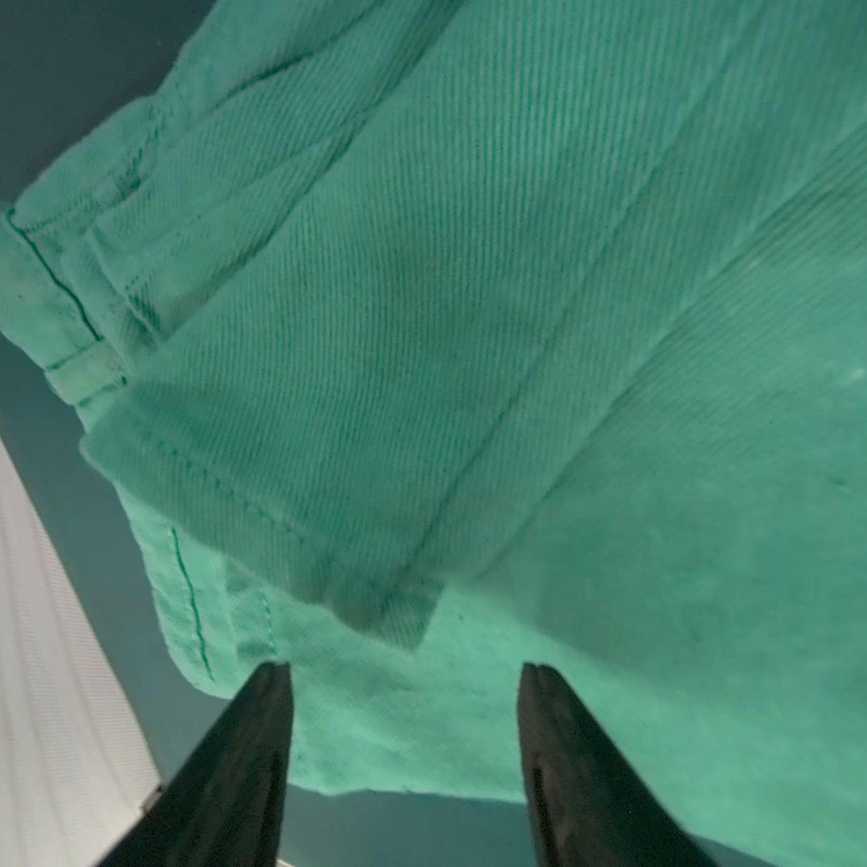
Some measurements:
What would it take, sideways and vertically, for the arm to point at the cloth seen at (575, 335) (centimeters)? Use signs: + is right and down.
[3.2, -6.0]

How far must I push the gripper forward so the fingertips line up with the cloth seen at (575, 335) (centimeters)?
2.8

